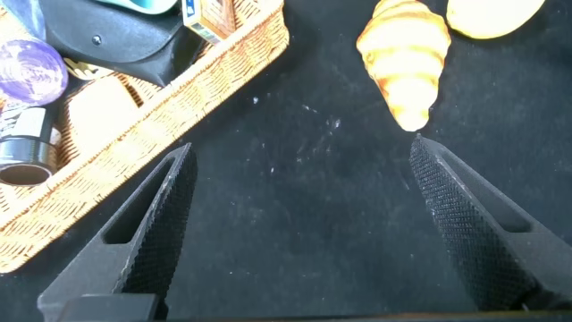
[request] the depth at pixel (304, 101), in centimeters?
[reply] In camera coordinates, pixel (304, 101) has a depth of 30.5 cm.
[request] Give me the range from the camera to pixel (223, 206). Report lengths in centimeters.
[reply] The camera is separated from pixel (223, 206) by 28.3 cm.
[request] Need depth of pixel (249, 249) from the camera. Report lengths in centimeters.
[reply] The range from the camera to pixel (249, 249) is 26.8 cm.
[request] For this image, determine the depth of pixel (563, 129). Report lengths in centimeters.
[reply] Measured from the camera, pixel (563, 129) is 26.3 cm away.
